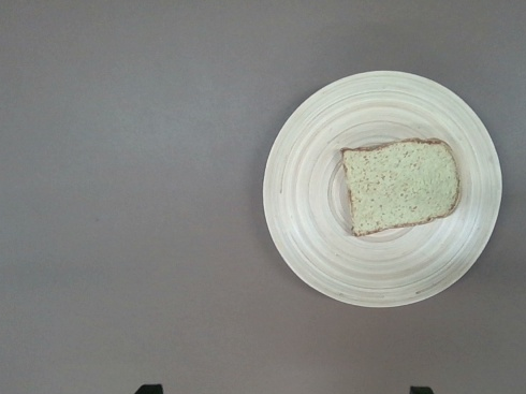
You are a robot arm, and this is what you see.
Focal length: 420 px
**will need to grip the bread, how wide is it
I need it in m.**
0.141

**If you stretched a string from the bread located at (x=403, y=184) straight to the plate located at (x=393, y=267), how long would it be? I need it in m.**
0.115

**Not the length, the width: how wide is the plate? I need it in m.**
0.301

